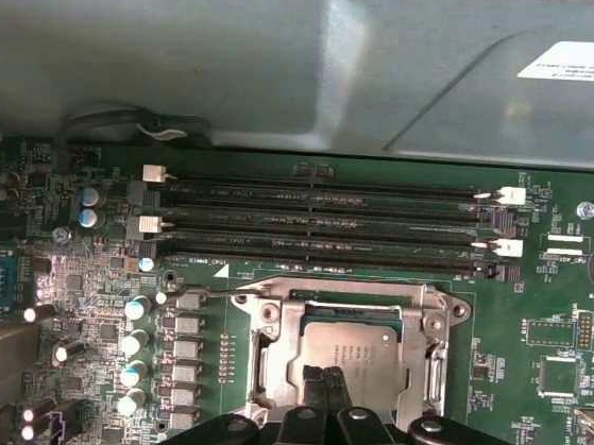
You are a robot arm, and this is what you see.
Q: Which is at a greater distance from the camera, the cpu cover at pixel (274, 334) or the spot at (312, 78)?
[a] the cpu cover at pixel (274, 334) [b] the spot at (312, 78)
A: a
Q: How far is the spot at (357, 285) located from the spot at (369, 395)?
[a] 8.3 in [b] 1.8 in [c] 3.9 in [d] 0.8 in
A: b
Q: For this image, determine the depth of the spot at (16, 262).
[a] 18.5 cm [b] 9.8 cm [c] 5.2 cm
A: a
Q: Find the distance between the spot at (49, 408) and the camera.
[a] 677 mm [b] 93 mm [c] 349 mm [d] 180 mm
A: d
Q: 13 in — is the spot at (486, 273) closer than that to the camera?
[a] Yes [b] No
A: a
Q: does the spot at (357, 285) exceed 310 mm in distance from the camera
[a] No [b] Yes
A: a
